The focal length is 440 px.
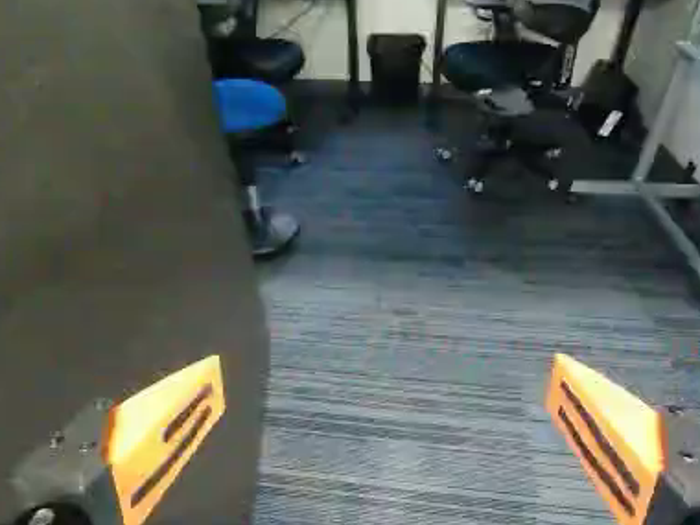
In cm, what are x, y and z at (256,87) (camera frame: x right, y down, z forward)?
(-29.3, -55.4, 140.9)

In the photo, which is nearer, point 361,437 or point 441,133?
point 361,437

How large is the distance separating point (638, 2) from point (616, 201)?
1.407 m

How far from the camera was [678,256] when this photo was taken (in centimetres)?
157.1

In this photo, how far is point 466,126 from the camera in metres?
2.623

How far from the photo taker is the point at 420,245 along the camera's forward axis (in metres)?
1.693

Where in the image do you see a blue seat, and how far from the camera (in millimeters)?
(251,105), 1333 millimeters

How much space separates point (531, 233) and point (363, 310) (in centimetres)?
79.9

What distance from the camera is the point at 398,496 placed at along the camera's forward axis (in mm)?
967

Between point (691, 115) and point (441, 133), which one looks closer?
point (691, 115)

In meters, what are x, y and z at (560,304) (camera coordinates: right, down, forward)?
(0.699, 0.141, 1.409)

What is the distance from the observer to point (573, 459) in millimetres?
1011

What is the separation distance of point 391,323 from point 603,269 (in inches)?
32.31

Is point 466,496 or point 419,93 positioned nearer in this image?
point 466,496

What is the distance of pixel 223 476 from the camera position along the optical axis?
0.754 metres

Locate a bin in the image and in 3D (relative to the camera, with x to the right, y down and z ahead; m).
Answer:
(396, 63), at (0.301, -1.270, 2.791)

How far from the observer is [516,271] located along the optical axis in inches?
60.97

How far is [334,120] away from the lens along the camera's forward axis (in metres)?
2.735

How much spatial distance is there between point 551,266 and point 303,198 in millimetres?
1096
